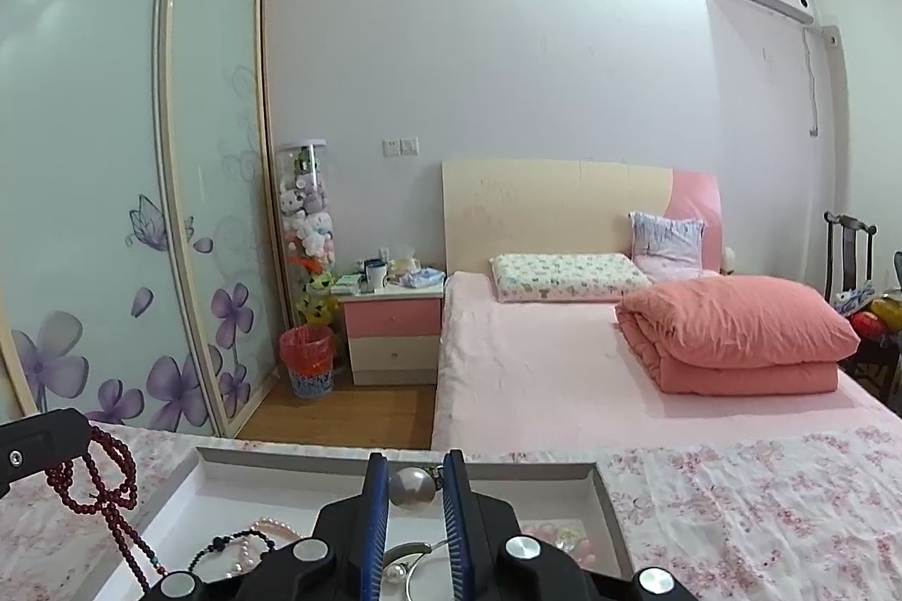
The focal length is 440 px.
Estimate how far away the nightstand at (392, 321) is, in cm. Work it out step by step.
Physical size ≈ 46.4 cm
Edges: (391, 284), (394, 384)
Size in the image = √((394 − 391)² + (384 − 284)²) = 100 px
Distance from the camera = focal length × physical size / size in the image = 440 × 46.4 / 100 = 204.2 cm
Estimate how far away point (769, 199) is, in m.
1.782
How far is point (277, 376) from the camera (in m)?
2.180
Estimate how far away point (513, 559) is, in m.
0.070
